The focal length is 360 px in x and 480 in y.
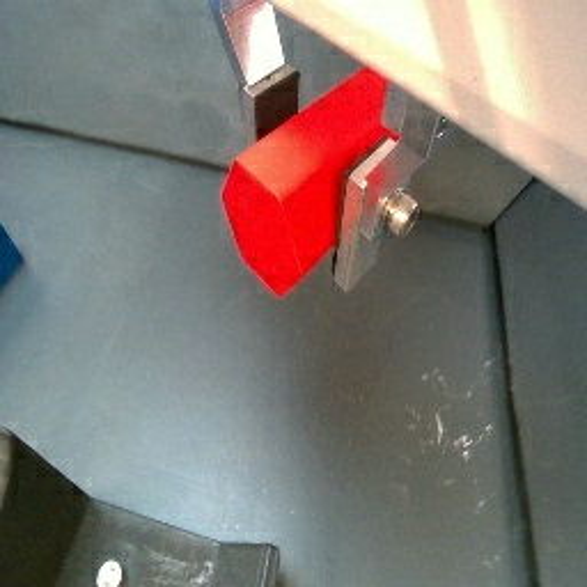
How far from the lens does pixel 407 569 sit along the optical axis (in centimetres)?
17.5

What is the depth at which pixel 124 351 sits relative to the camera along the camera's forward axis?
230 mm

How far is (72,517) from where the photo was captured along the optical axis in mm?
171

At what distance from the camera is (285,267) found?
12.3cm

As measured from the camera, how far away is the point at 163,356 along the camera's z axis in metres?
0.229

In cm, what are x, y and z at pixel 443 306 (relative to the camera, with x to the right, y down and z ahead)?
(10.9, 0.5, 24.8)

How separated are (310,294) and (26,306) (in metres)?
0.197

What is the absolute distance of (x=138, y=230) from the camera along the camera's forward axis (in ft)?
0.917

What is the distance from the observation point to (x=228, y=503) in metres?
0.189

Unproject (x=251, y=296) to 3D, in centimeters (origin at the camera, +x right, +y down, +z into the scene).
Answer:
(-2.5, 0.0, 25.1)

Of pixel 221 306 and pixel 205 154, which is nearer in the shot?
pixel 221 306

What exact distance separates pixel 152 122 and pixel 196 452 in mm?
221

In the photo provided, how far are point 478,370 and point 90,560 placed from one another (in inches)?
9.05

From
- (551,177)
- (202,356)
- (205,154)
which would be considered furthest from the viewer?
(205,154)

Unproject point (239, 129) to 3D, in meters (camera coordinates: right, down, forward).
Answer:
(-0.039, -0.104, 0.298)

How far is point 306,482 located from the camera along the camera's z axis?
19.4 centimetres

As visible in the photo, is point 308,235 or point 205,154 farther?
point 205,154

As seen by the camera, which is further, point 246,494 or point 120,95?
point 120,95

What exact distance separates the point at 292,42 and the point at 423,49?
0.785 feet

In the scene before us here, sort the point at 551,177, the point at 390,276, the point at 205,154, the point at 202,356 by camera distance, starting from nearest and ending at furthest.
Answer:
the point at 551,177
the point at 202,356
the point at 390,276
the point at 205,154

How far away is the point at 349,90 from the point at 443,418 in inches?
5.94

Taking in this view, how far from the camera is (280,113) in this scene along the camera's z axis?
0.137 m

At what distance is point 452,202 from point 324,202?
0.196m
